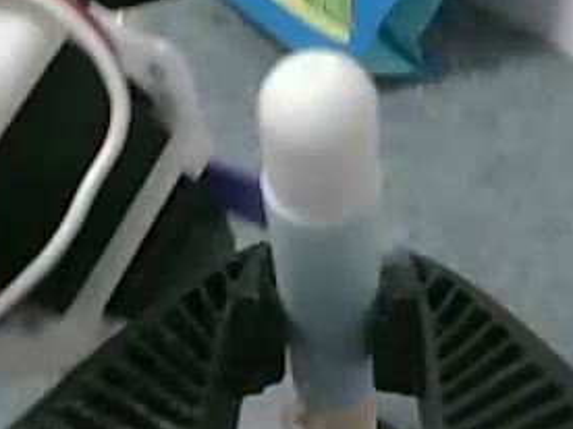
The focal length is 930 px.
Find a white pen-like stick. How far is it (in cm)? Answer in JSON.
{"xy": [337, 255], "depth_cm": 11.2}
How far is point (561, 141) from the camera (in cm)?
50.5
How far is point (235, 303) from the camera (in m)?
0.112
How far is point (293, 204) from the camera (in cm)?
10.7
